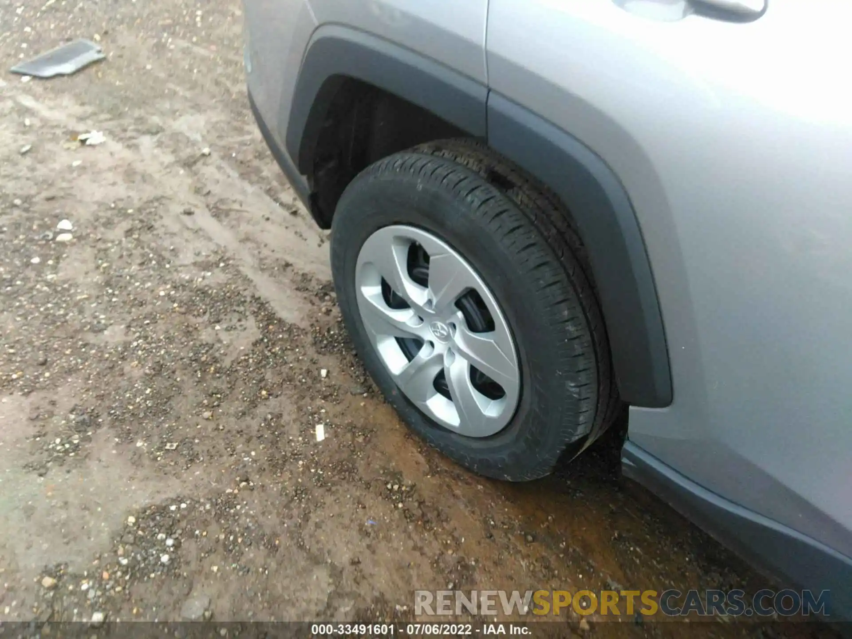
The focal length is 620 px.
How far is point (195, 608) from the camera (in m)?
1.68
